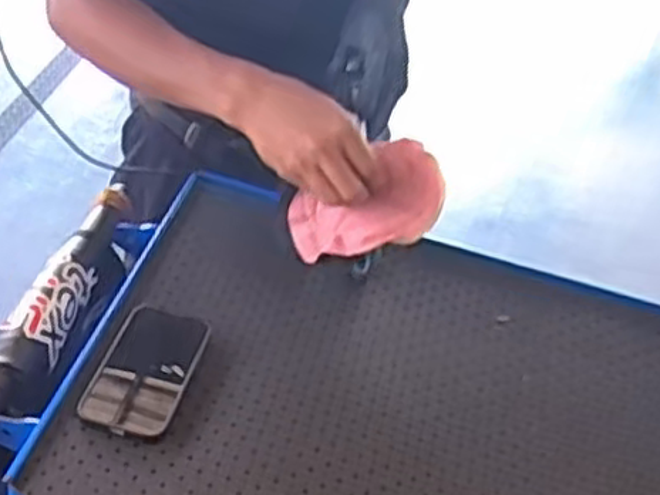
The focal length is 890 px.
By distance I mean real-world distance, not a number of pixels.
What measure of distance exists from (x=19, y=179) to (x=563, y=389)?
6.591ft

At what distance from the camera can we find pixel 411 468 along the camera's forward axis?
723mm

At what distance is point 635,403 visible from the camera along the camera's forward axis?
86.6 centimetres

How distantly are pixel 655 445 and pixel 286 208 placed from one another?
40.5 centimetres

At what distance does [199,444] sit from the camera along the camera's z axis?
0.682m

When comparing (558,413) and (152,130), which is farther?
(152,130)

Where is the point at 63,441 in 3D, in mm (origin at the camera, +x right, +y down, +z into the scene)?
(-207, 151, 663)

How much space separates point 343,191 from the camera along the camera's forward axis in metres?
0.875

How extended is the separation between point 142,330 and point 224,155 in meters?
0.358

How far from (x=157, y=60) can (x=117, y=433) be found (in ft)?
1.359

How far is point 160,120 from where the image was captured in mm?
1088

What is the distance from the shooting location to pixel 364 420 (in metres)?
0.753

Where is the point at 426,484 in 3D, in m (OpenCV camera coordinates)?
(0.075, 0.188, 0.715)

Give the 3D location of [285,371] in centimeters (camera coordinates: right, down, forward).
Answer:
(-3.9, 10.8, 77.8)

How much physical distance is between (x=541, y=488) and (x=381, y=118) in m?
0.419

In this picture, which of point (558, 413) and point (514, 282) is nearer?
point (558, 413)

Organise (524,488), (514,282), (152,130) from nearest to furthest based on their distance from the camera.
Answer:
(524,488) → (514,282) → (152,130)

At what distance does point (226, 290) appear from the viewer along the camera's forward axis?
85.3 centimetres

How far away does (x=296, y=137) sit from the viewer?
0.868m

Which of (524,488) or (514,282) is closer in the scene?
(524,488)

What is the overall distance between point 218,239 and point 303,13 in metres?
0.286

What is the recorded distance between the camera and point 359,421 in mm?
750

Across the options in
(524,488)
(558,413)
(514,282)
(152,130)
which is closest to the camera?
(524,488)
